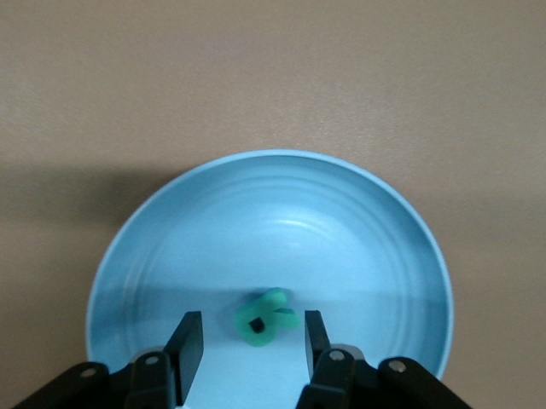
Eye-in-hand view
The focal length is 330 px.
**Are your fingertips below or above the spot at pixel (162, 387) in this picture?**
Above

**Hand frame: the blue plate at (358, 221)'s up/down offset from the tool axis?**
Up by 1.9 inches

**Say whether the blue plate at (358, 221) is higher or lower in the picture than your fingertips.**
Higher

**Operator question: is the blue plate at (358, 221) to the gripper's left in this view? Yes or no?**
No

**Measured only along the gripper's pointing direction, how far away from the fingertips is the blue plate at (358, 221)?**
Roughly 1.1 inches

